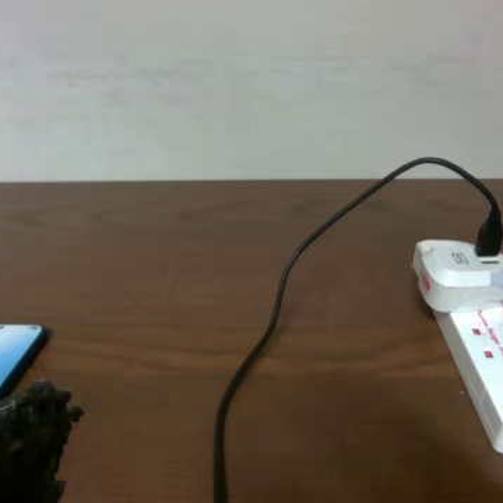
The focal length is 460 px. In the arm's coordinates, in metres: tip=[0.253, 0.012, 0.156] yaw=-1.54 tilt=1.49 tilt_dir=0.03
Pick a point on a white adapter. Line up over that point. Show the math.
White adapter: pixel (468, 284)
Going straight down, the gripper lands: below the picture
Offset right in the picture ≈ 0.134 m
Offset up in the picture ≈ 0.203 m
Picture right, in the arm's axes = (cos(yaw), sin(yaw)) = (cos(-1.54), sin(-1.54)) = (0.031, -1.000)
Picture up, in the arm's axes = (-sin(yaw), cos(yaw)) = (1.000, 0.031)
Move = offset right × picture right + offset up × picture up = 0.134 × (0.031, -1.000) + 0.203 × (1.000, 0.031) = (0.207, -0.128) m
Target = tip + move = (0.253, 0.012) + (0.207, -0.128) = (0.460, -0.116) m
Distance to move = √(0.207² + (-0.128)²) = 0.243 m
Lined up already (within 0.02 m)? 0.243 ≥ 0.02, so no
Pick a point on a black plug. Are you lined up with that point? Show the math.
Black plug: pixel (491, 236)
Going straight down, the gripper lands: below the picture
Offset right in the picture ≈ 0.154 m
Offset up in the picture ≈ 0.227 m
Picture right, in the arm's axes = (cos(yaw), sin(yaw)) = (cos(-1.54), sin(-1.54)) = (0.031, -1.000)
Picture up, in the arm's axes = (-sin(yaw), cos(yaw)) = (1.000, 0.031)
Move = offset right × picture right + offset up × picture up = 0.154 × (0.031, -1.000) + 0.227 × (1.000, 0.031) = (0.232, -0.147) m
Target = tip + move = (0.253, 0.012) + (0.232, -0.147) = (0.485, -0.135) m
Distance to move = √(0.232² + (-0.147)²) = 0.275 m
Lined up (within 0.02 m)? 0.275 ≥ 0.02, so no
